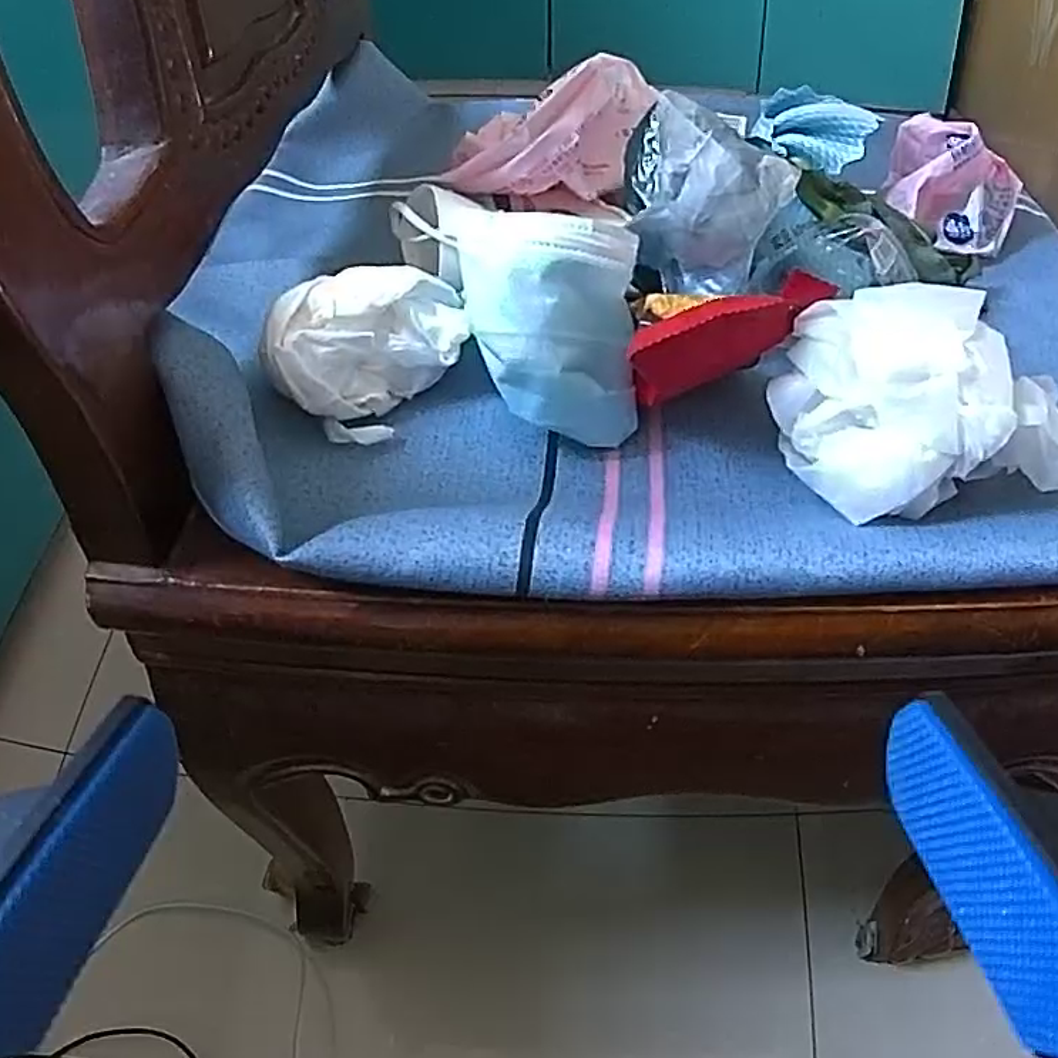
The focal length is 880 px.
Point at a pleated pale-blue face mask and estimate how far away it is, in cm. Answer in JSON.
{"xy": [548, 328], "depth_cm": 26.5}
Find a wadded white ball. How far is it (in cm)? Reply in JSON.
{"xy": [352, 339], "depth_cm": 28.3}
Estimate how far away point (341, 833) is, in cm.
46.3
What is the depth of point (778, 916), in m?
0.547
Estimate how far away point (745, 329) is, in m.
0.259
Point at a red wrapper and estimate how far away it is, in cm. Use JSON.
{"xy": [721, 355], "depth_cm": 26.4}
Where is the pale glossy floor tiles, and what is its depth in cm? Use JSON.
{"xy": [594, 1037], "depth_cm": 48.7}
